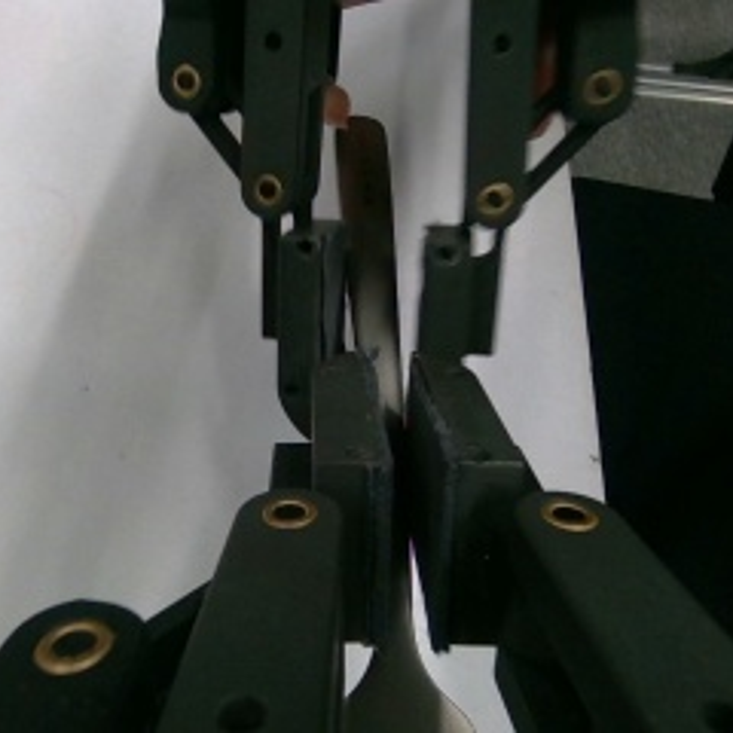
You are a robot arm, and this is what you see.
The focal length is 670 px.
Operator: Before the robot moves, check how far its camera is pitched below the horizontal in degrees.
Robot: 61°
